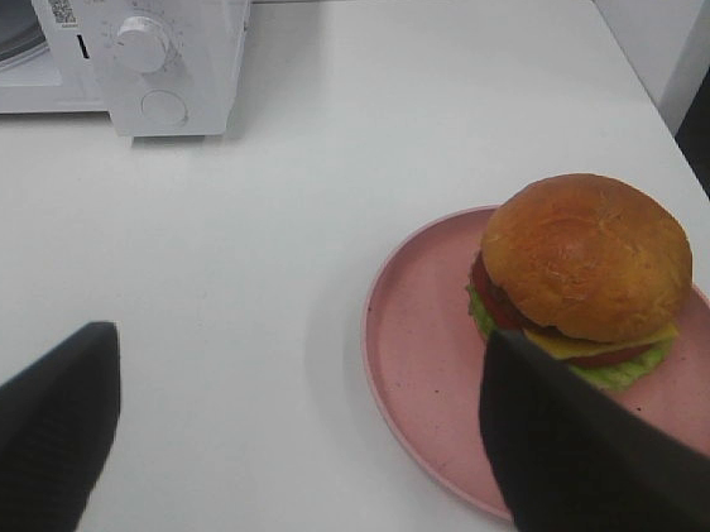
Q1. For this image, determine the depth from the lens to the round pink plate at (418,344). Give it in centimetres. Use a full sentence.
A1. The round pink plate at (418,344) has a depth from the camera of 38.6 cm.

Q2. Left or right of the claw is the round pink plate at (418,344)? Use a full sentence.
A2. Compared with the jaws, the round pink plate at (418,344) is off to the right.

